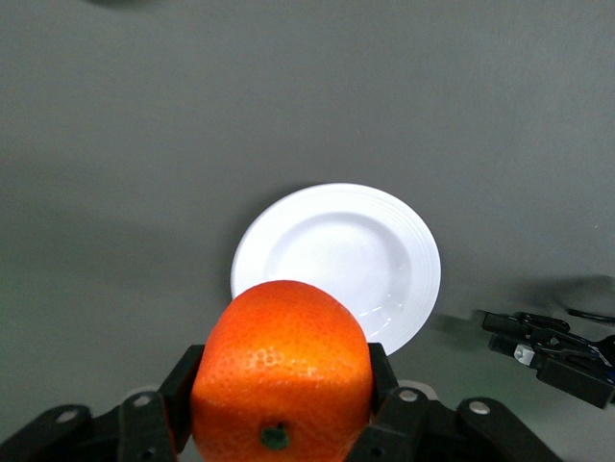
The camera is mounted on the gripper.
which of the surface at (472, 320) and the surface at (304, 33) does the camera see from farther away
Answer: The surface at (472, 320).
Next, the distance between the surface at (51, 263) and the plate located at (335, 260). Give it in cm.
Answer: ~31.2 cm.
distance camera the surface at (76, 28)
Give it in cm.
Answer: ~33.1 cm.
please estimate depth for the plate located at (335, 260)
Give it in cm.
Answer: ~40.2 cm.
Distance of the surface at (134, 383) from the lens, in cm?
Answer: ~46.5 cm.
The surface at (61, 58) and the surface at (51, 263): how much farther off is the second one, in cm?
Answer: ~6.7 cm.
